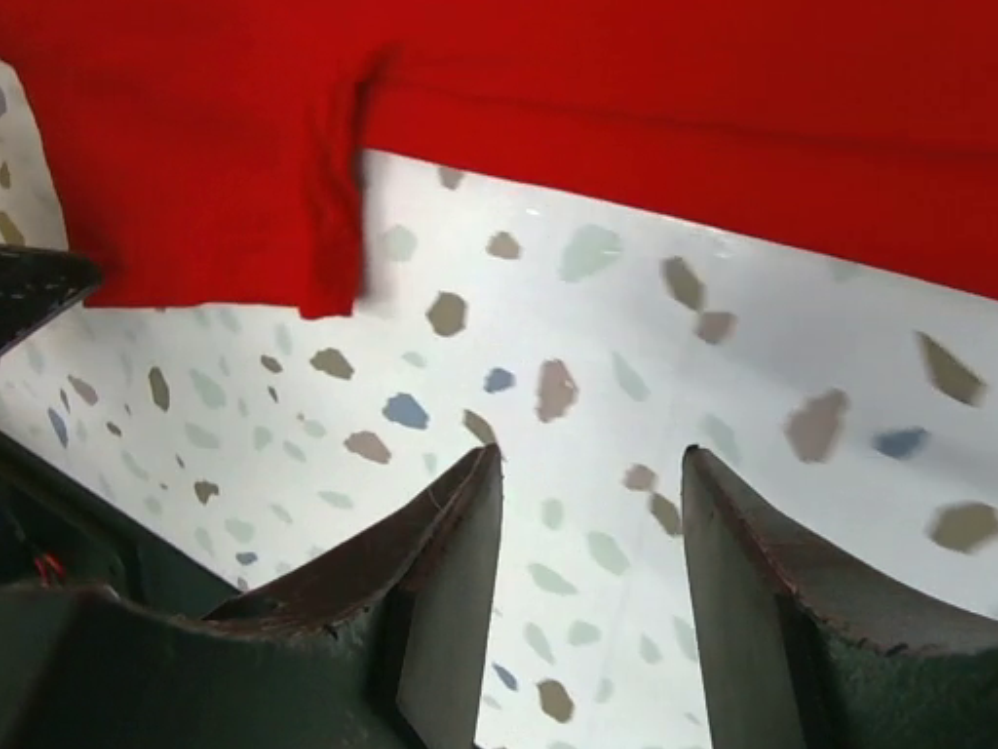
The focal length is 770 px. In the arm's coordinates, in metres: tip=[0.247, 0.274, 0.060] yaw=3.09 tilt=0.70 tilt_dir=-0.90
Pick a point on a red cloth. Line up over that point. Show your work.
Red cloth: pixel (942, 88)
Spot straight below the gripper: (692, 380)
Offset right in the picture ≈ 0.048 m
Offset up in the picture ≈ 0.070 m
Picture right, in the arm's axes = (cos(yaw), sin(yaw)) = (cos(3.09), sin(3.09)) = (-0.999, 0.052)
Picture up, in the arm's axes = (-sin(yaw), cos(yaw)) = (-0.052, -0.999)
Move = offset right × picture right + offset up × picture up = 0.048 × (-0.999, 0.052) + 0.070 × (-0.052, -0.999) = (-0.052, -0.067) m
Goal = tip + move = (0.247, 0.274) + (-0.052, -0.067) = (0.195, 0.207) m
Length of the move = √((-0.052)² + (-0.067)²) = 0.085 m
Lined up already (within 0.02 m)? 0.085 ≥ 0.02, so no
